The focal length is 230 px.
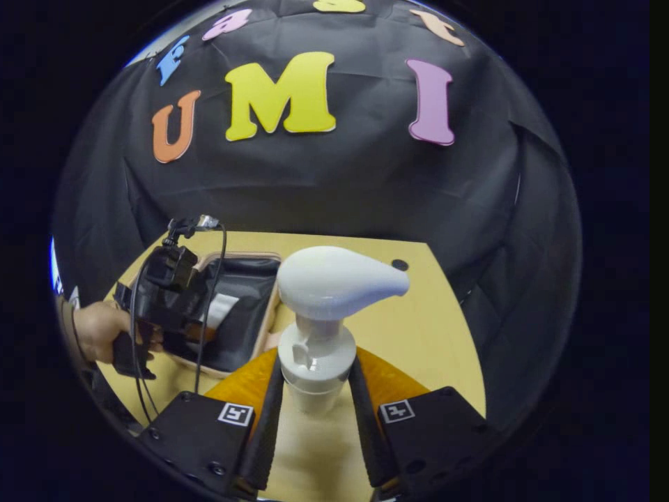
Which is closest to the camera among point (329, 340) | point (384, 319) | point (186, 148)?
point (329, 340)

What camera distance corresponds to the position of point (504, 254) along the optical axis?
2.375ft

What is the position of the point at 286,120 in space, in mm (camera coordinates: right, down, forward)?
(-128, -428, 522)

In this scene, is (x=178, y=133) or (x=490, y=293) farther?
(x=490, y=293)

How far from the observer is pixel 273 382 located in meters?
0.09

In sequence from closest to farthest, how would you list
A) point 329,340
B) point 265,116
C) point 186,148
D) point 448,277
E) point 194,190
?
point 329,340 → point 265,116 → point 186,148 → point 194,190 → point 448,277

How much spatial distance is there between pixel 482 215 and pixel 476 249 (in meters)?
0.17

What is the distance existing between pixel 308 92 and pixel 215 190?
1.655 feet

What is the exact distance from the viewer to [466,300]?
95.3 cm

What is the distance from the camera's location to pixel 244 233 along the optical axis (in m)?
0.75

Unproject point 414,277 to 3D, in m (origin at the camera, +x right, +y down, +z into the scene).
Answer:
(0.221, 0.082, 0.576)

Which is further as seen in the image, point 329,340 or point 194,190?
point 194,190

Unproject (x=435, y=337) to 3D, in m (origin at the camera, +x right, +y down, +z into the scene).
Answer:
(0.223, 0.207, 0.406)

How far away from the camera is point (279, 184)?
64.7 centimetres

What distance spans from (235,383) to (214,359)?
326 mm

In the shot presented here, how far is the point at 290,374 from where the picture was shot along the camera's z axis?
0.09 meters

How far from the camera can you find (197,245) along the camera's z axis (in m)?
0.68

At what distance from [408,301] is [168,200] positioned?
102.2 cm

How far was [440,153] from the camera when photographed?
54.8 cm

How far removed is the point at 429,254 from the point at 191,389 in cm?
76.2

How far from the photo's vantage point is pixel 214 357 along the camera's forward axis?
1.040ft

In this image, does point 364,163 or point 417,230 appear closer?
point 364,163

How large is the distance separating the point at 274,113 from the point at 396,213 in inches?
20.44
